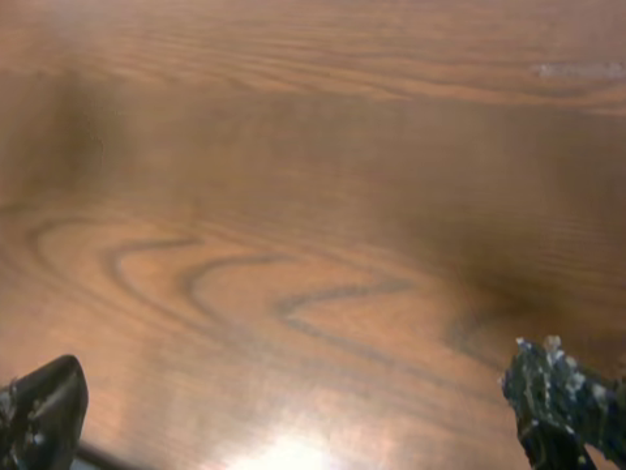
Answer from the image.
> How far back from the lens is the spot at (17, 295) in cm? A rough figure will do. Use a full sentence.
From where the picture was taken, the spot at (17, 295) is about 42 centimetres away.
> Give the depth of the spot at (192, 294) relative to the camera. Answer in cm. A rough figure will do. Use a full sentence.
Along the camera's viewing axis, the spot at (192, 294) is 38 centimetres out.
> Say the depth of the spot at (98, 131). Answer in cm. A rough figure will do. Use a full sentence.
In this image, the depth of the spot at (98, 131) is roughly 48 centimetres.
